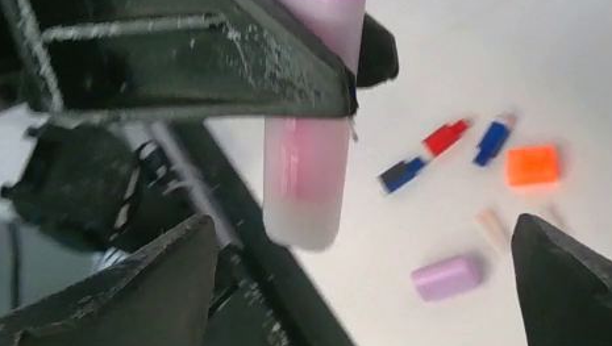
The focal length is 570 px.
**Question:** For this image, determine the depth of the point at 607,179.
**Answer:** 341mm

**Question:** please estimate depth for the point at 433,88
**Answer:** 448mm

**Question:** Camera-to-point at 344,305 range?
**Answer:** 411mm

